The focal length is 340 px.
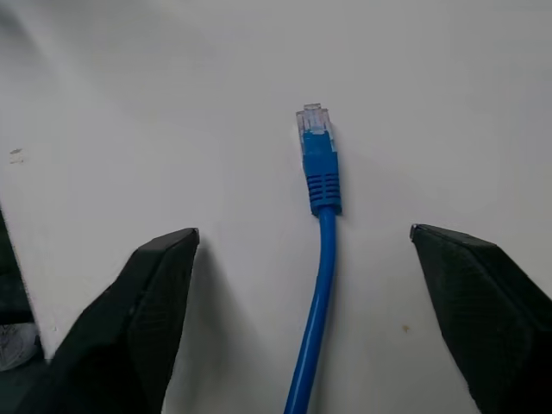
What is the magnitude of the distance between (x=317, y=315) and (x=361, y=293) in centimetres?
1.7

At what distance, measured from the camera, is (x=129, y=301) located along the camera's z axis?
6.1cm

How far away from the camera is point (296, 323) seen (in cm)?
9.6

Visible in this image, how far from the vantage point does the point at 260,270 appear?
0.340ft

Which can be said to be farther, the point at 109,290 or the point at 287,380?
the point at 287,380

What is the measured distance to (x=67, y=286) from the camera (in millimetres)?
105

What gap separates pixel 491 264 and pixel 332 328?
44 mm

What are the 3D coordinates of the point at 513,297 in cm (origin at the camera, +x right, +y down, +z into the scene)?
(4.4, 1.6, 6.1)

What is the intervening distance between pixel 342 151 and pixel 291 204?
0.029m

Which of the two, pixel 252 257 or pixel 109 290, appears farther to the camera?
pixel 252 257

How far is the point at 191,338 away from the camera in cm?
9.5

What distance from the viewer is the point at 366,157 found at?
0.121 m

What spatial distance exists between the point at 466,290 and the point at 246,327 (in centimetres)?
5.6

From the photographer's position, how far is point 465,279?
0.239 ft

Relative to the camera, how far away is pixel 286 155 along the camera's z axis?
0.407 ft

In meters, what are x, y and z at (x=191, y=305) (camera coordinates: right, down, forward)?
(-0.023, 0.029, 0.099)

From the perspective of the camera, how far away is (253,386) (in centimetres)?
8.9

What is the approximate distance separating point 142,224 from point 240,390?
60 millimetres

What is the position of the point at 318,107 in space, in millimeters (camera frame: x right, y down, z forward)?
(18, -39, 132)
